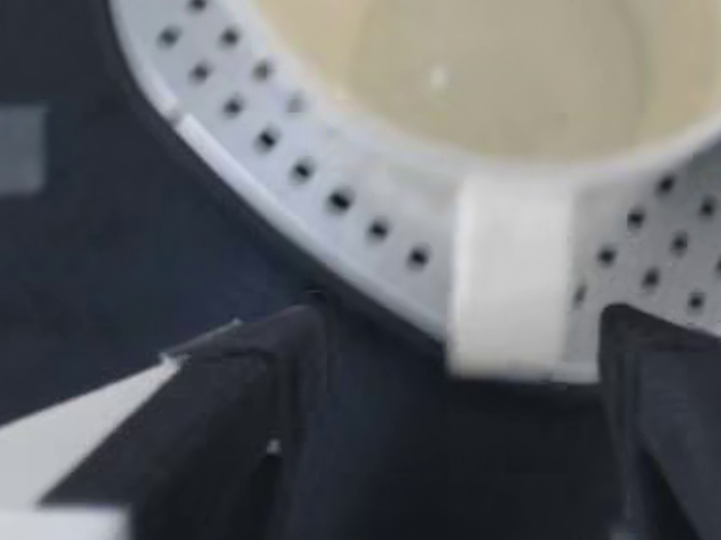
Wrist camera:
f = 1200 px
The Euclidean distance from the surface at (218,220) to the surface at (519,482) measures 3.3 in.
The scene depth at the surface at (507,456) is 9.8 in.
Seen from the camera, the surface at (624,60) lies at a depth of 8.5 in.
The vector from the surface at (624,49) to the surface at (507,456) has a length of 3.4 in.
The z-distance from the camera to the surface at (218,220) is 10.2 in.
Measured from the camera, the surface at (519,482) is 9.8 in away.
